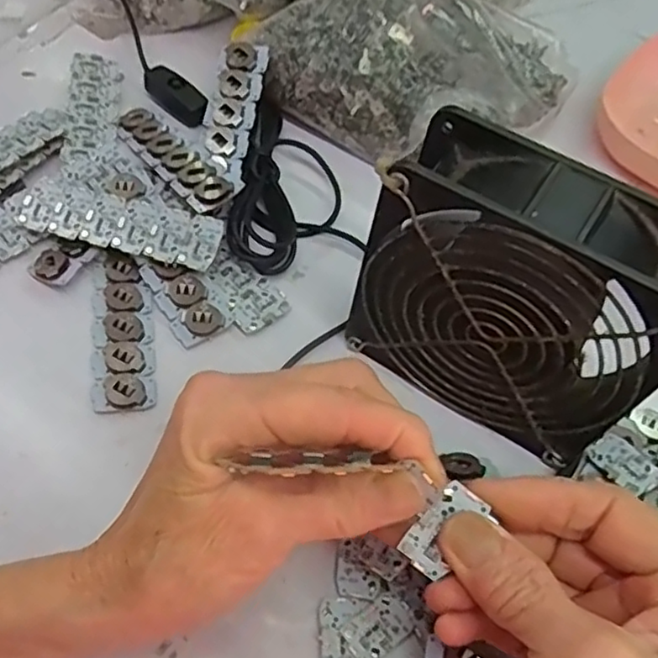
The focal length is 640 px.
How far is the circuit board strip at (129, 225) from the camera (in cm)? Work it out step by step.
Edge pixels: (12, 198), (219, 247)
Actual span ≈ 11.0 cm
Span in pixels = √((219 − 12)² + (247 − 198)²) = 213 px
Distance = focal length × actual span ÷ span in pixels = 640 × 11.0 ÷ 213 = 33.1 cm
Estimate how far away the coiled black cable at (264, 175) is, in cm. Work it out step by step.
Edge pixels: (269, 96), (269, 275)
Actual span ≈ 10.1 cm
Span in pixels = 275 − 96 = 179 px
Distance = focal length × actual span ÷ span in pixels = 640 × 10.1 ÷ 179 = 36.1 cm
